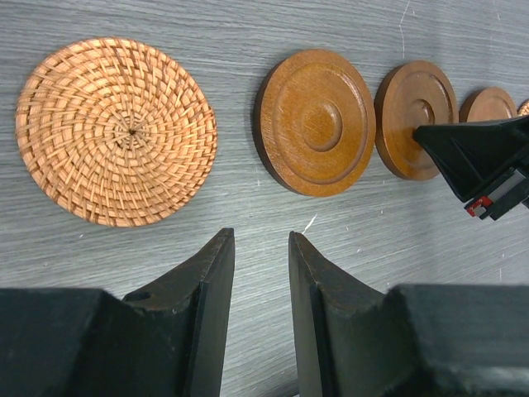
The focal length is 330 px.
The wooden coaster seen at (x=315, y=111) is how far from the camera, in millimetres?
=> 244 millimetres or so.
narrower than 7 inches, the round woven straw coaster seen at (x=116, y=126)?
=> Yes
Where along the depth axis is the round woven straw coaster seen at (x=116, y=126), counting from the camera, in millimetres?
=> Its depth is about 183 millimetres.
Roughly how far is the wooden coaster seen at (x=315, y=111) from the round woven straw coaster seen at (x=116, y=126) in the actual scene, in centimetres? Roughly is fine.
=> About 14 centimetres apart.
